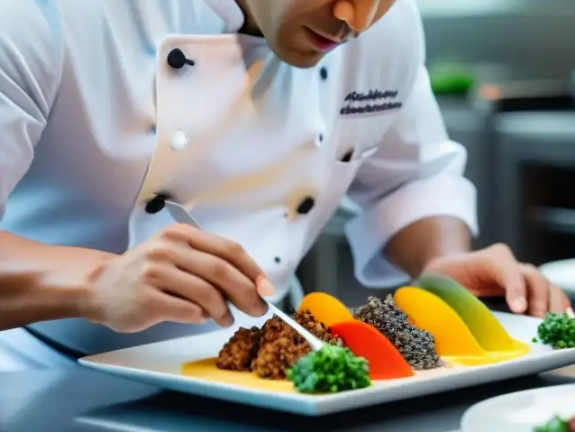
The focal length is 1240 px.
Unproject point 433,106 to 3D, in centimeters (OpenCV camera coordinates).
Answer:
(27, -20, 232)

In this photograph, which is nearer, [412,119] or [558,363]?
[558,363]

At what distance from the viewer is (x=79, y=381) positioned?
1.46 meters

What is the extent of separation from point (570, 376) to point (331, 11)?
0.56 meters

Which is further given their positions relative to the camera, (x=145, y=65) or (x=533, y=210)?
(x=533, y=210)

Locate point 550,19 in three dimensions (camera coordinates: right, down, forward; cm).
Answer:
(103, -77, 485)

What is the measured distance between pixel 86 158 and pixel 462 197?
770 mm

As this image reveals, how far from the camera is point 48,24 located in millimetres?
1708

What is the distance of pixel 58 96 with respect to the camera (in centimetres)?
175

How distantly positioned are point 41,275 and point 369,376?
17.2 inches

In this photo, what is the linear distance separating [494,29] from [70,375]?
3854 mm

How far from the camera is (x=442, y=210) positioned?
223 centimetres

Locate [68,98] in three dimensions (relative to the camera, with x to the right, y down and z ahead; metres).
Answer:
(-0.31, -0.16, 1.75)

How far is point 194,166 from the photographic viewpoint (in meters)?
1.82

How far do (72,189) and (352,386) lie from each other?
29.4 inches

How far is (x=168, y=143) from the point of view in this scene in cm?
178

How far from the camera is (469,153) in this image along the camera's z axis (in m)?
4.39

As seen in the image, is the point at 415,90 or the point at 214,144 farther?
the point at 415,90

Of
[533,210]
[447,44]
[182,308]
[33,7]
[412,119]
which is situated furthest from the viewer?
[447,44]

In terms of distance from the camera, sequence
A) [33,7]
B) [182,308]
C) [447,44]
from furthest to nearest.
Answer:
[447,44]
[33,7]
[182,308]

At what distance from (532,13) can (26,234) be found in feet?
11.2

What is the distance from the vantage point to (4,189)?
65.6 inches

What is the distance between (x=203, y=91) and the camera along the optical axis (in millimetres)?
1803
